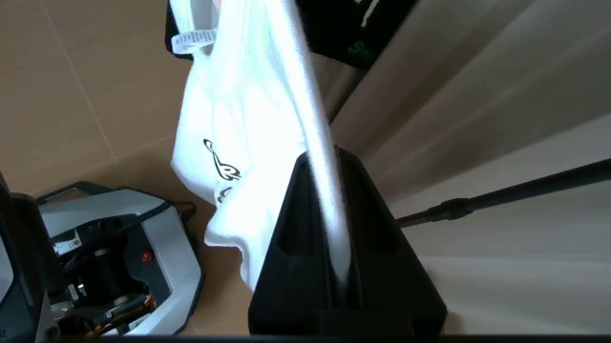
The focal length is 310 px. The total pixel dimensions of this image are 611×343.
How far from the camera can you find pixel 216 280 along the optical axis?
1.135 metres

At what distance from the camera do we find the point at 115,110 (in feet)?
3.857

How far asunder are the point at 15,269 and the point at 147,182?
86.8cm

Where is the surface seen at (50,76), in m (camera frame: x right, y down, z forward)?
(-0.944, -0.359, 1.138)

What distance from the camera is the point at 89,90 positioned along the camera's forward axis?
1167mm

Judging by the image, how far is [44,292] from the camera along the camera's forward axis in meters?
0.347

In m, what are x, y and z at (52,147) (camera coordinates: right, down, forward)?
(-0.889, -0.089, 1.084)

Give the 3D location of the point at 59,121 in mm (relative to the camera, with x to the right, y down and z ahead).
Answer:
(-886, -186, 1111)

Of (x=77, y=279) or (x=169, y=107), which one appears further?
(x=169, y=107)

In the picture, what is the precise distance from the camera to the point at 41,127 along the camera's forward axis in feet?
3.574

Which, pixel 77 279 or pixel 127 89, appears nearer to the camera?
pixel 77 279

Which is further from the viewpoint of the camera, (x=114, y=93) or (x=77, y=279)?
(x=114, y=93)

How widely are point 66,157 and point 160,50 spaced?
0.561 meters

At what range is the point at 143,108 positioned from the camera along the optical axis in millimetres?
1209

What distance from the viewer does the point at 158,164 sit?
46.06 inches

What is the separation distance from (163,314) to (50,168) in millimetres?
684

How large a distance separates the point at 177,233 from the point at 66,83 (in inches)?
29.85

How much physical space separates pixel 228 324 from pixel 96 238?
536 millimetres

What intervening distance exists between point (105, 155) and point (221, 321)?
74.3 cm

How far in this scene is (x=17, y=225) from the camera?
0.351m

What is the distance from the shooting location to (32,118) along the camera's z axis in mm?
1089
